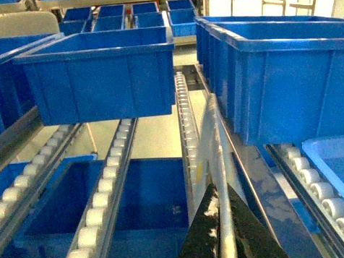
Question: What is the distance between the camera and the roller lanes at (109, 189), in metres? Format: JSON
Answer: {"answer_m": 0.461}

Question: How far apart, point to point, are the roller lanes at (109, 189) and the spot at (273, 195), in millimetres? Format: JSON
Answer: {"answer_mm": 247}

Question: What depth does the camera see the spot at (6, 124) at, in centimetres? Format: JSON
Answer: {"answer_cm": 66.9}

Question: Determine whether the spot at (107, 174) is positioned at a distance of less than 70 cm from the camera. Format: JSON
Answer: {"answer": true}

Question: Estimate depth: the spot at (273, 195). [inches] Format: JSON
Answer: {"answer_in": 13.9}

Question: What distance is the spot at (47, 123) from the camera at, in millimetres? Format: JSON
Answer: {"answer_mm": 708}

